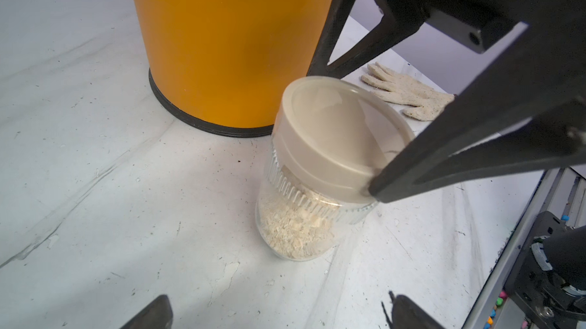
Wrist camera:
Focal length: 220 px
Does the orange bin at [228, 59] lie on the left-hand or right-hand side of the gripper? Reply in plain English.
Answer: Horizontally, the orange bin at [228, 59] is offset from the gripper to the left.
How much does the wrist need to advance for the fingertips to be even with the orange bin at [228, 59] (cm)? Reply in plain English.
Answer: Moving straight along its axis, the tool tip reaches the level of the orange bin at [228, 59] after 18.5 cm.
What up/down adjustment of the end effector, in its own frame, centers it on the orange bin at [228, 59] (cm)? Reply in plain English.
Answer: To bring the jaws onto the orange bin at [228, 59] vertically in the wrist view, the gripper should travel 9.3 cm up.
